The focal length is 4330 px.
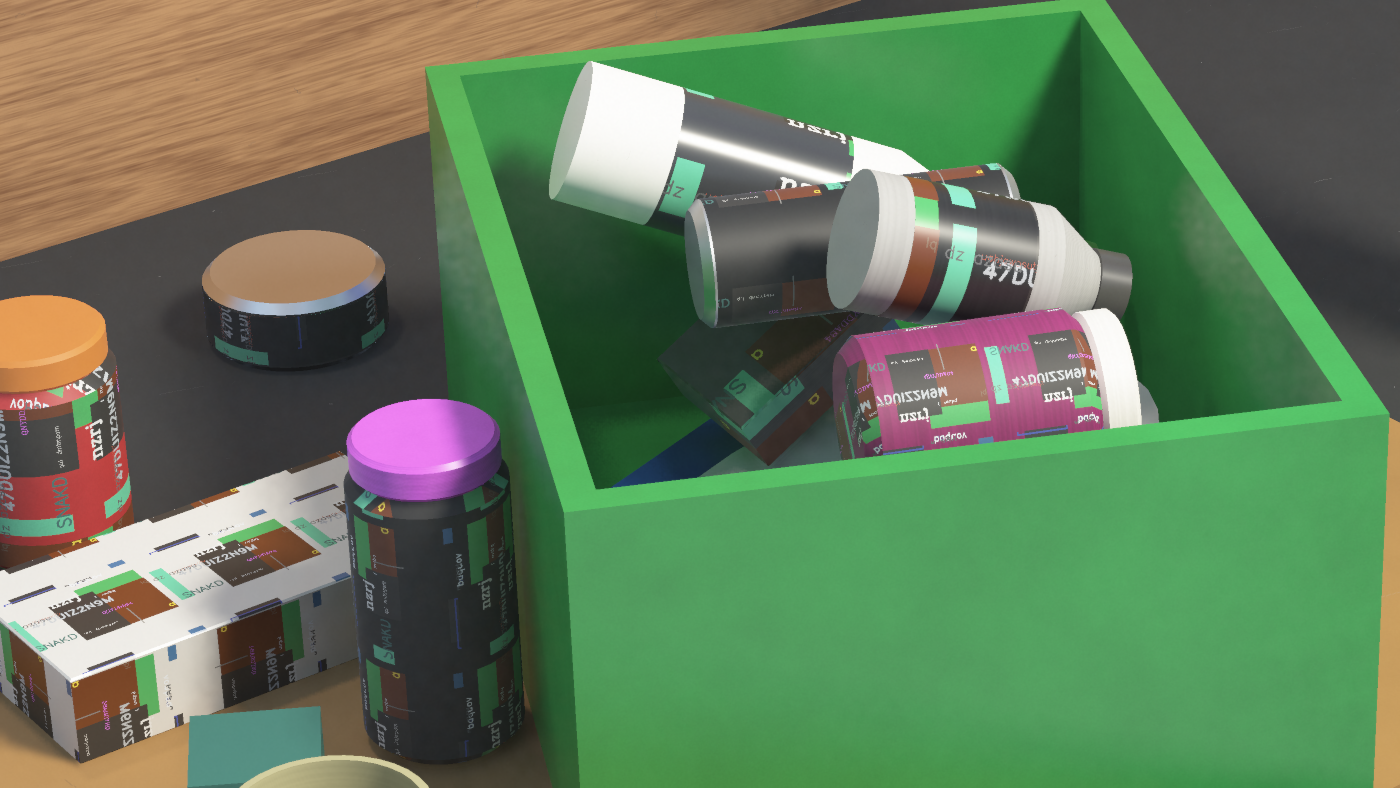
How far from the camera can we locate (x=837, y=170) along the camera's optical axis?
1.805 m

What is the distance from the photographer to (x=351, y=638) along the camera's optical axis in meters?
1.753

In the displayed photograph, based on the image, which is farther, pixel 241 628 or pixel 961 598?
pixel 241 628

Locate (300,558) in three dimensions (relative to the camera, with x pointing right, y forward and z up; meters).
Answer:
(-0.162, 1.755, -0.067)

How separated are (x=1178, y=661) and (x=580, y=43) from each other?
76.2 cm

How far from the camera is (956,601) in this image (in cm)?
156.0

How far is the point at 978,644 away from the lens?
1.570m

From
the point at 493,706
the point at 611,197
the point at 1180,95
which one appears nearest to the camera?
the point at 493,706

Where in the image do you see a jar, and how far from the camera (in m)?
(434, 581), 1.642 m

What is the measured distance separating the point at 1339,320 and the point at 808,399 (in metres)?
0.306

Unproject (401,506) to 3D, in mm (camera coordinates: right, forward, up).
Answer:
(-112, 1631, -42)

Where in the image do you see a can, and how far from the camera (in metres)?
(295,300), 1.977 metres

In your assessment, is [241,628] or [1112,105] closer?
[241,628]

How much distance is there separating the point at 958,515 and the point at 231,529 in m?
0.369

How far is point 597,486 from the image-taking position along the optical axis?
6.146 ft

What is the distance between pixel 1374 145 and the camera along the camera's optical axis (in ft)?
7.105

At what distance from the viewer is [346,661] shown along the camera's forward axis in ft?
5.762

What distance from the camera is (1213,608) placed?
5.186 feet

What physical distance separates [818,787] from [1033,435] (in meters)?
0.165
